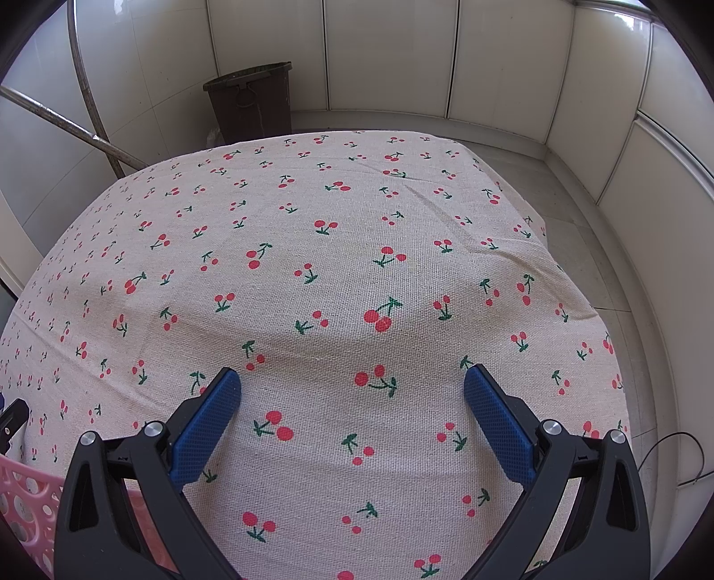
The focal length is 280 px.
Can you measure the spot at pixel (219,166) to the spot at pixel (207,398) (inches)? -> The distance is about 9.1in.
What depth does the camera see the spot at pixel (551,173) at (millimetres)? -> Maybe 777mm.
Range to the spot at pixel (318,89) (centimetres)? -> 73.2cm, roughly.
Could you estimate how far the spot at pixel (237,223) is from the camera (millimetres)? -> The spot at pixel (237,223) sits about 169mm away.
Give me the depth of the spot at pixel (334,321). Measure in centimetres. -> 12.5cm or so.
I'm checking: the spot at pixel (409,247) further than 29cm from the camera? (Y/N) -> N
